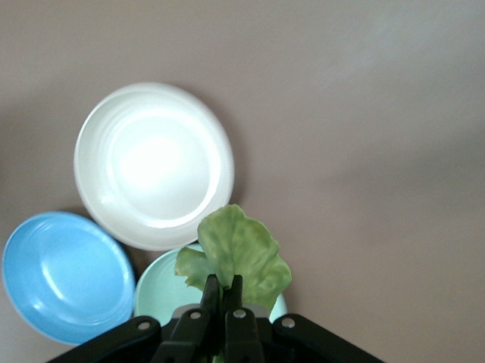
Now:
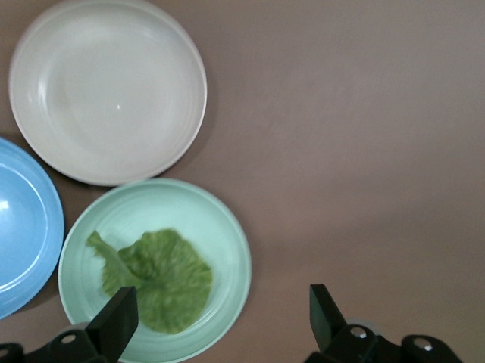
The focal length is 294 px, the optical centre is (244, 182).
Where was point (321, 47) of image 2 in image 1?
[354, 87]
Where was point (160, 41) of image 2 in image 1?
[184, 116]
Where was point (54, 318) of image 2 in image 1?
hidden
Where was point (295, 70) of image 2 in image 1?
[324, 119]
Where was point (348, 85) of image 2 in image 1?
[388, 126]
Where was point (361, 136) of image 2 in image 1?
[404, 182]
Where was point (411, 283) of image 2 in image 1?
[464, 329]
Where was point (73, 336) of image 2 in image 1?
on the gripper
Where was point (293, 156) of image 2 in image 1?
[326, 208]
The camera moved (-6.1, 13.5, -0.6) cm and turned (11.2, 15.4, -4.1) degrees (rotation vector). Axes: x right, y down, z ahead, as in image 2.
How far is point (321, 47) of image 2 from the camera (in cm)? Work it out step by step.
Same point in image 1: (354, 87)
Lens distortion: small
Without the rotation = (354, 87) rotated by (-11.2, -15.4, 4.1) degrees = (272, 156)
Disparity in y = 156 - 47 = 109 px
Pixels from centre = 156 - 182 = -26 px
Depth = (focal length * move down - pixels from centre * move ahead) / disparity = (294 * 13.5 - (-26) * (-0.6)) / 109 = (3969 - 15.6) / 109 = 3953.4 / 109 = 36.3 cm
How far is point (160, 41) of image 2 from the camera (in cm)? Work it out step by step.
Same point in image 1: (184, 116)
Lens distortion: small
Without the rotation = (184, 116) rotated by (-11.2, -15.4, 4.1) degrees = (101, 164)
Disparity in y = 164 - 41 = 123 px
Pixels from centre = 164 - 182 = -18 px
Depth = (focal length * move down - pixels from centre * move ahead) / disparity = (294 * 13.5 - (-18) * (-0.6)) / 123 = (3969 - 10.8) / 123 = 3958.2 / 123 = 32.2 cm
